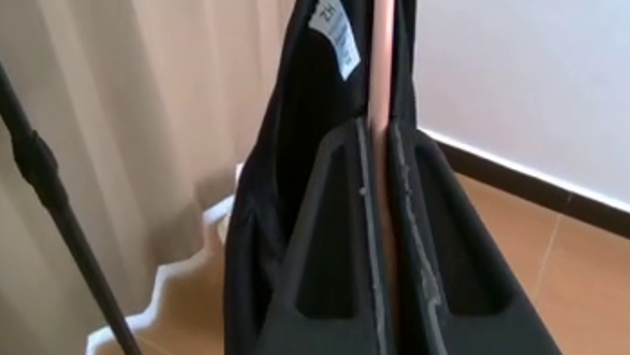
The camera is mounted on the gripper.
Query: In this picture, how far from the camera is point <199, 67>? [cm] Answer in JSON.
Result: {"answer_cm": 124.3}
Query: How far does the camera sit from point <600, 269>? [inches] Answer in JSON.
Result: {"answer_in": 57.9}
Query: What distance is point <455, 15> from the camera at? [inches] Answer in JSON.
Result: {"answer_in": 54.4}
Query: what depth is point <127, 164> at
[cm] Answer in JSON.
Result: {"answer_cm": 118.7}
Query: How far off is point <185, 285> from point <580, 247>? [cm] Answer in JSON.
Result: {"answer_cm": 101.5}
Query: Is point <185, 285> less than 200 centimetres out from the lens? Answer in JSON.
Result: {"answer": true}
